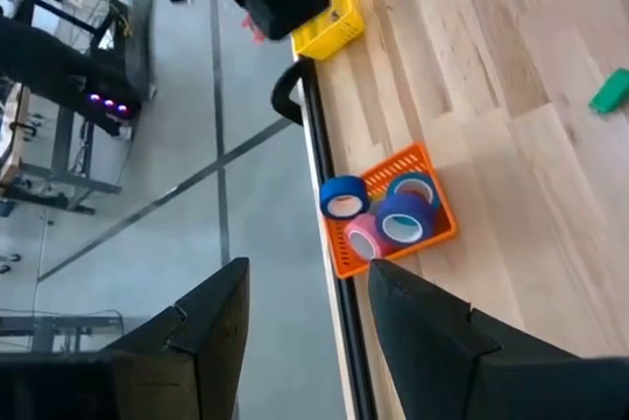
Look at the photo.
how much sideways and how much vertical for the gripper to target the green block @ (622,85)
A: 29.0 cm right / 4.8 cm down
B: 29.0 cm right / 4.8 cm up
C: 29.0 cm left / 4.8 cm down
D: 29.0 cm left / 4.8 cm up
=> B
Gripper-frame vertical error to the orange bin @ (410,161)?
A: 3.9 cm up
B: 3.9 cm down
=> B
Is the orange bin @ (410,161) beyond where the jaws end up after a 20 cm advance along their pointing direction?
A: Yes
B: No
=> A
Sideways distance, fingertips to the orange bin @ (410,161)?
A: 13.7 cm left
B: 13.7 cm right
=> B
